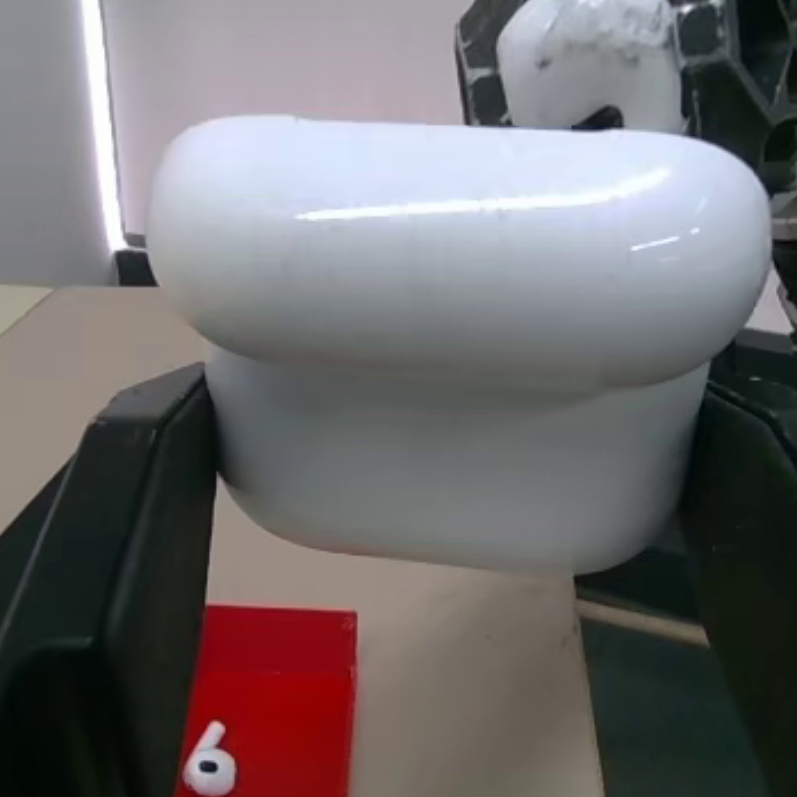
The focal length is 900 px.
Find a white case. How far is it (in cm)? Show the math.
Pixel: (461, 347)
Endpoints: (201, 335), (711, 358)
Span in the image = √((711 - 201)² + (358 - 335)²) = 511 px
True span ≈ 4.4 cm
Depth = focal length × true span / span in the image = 900 × 4.4 / 511 = 7.7 cm
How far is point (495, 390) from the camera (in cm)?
8.5
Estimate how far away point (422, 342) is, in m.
0.075
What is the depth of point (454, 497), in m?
0.091
